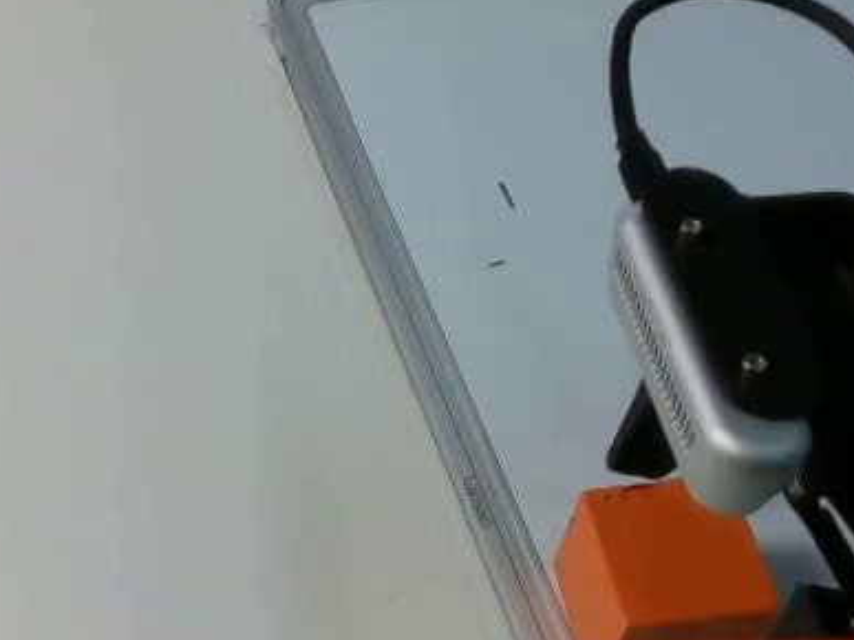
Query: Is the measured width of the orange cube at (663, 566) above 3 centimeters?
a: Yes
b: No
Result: a
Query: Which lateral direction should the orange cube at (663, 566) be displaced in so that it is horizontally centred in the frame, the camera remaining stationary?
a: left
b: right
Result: a
